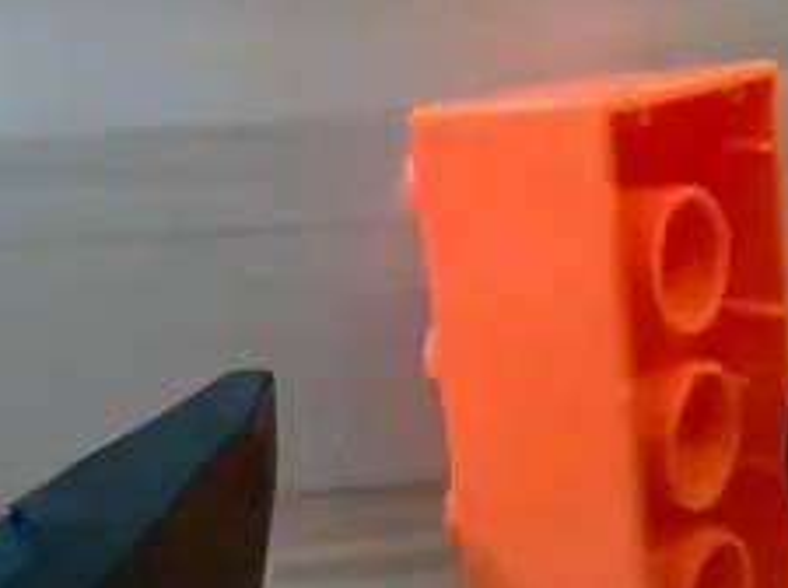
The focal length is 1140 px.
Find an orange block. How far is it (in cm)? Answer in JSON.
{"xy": [600, 183], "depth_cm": 8.7}
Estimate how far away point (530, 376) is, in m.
0.092
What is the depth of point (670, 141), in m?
0.098
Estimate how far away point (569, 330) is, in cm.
9.0
